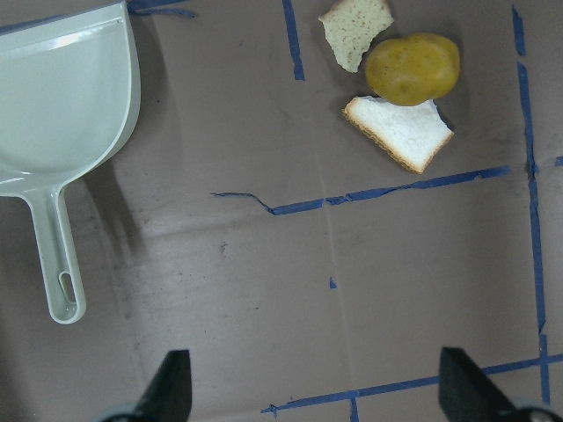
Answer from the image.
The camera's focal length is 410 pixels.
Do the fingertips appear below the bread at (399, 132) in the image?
yes
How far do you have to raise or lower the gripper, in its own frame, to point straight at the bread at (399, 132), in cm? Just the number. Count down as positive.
-11.0
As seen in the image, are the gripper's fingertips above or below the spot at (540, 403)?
above
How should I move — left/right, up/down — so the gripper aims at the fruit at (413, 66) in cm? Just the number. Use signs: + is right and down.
[10.9, -16.7]
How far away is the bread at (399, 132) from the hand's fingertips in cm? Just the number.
32.7
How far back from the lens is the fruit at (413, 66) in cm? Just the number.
38.2
